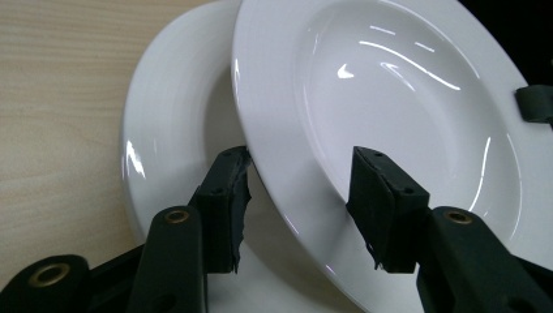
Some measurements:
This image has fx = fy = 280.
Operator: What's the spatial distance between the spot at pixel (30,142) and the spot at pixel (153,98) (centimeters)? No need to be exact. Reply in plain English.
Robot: The spot at pixel (153,98) lies at a distance from the spot at pixel (30,142) of about 6 cm.
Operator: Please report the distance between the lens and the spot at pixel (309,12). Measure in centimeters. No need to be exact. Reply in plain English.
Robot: In camera coordinates, the spot at pixel (309,12) has a depth of 15 cm.
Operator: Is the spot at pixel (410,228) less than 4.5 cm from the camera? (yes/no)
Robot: no
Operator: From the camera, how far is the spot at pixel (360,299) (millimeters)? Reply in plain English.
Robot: The range from the camera to the spot at pixel (360,299) is 84 mm.
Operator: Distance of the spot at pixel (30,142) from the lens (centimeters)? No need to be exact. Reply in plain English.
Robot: The spot at pixel (30,142) sits 12 cm from the camera.
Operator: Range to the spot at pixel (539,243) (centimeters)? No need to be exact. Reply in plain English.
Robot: The spot at pixel (539,243) appears at a camera distance of 16 cm.
